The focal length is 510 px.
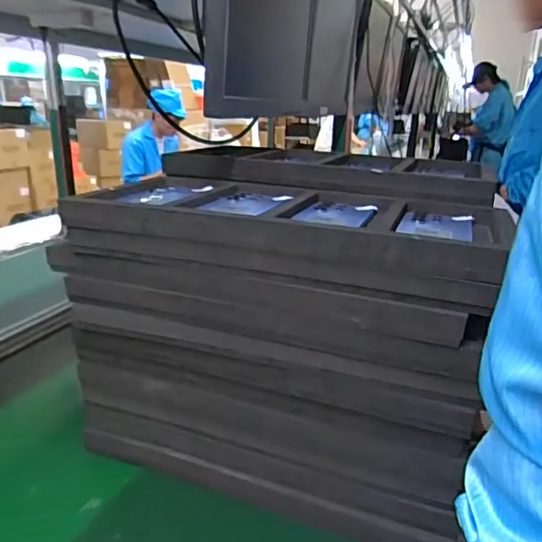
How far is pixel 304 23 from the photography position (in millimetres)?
914

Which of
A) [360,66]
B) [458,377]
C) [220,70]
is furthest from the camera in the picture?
[360,66]

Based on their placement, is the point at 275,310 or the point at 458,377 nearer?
the point at 458,377

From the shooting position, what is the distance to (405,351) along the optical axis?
19.03 inches

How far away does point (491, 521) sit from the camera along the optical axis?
37.8cm

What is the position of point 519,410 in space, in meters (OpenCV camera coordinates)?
(0.174, 0.098, 0.350)

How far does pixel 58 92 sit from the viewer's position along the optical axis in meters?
1.641

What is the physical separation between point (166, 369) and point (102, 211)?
0.680ft

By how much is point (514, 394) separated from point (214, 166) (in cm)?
54.4

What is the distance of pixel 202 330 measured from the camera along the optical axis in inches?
22.46

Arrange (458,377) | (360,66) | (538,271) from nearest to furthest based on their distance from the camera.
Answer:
1. (538,271)
2. (458,377)
3. (360,66)

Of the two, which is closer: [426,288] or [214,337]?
[426,288]

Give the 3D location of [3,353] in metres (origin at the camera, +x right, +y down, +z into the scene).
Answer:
(-0.501, 0.155, 0.948)

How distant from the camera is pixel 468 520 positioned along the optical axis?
39.5 centimetres

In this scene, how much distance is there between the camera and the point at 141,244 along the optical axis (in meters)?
0.561

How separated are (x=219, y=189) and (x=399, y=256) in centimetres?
30.9

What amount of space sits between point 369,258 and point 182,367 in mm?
273

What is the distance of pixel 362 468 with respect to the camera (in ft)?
1.780

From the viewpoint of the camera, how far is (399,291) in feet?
1.563

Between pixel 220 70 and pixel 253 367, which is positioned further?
pixel 220 70

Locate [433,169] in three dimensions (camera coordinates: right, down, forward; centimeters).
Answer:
(25.5, -15.9, 79.8)

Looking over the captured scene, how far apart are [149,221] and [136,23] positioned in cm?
125.0

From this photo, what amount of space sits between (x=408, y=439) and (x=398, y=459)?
0.090ft
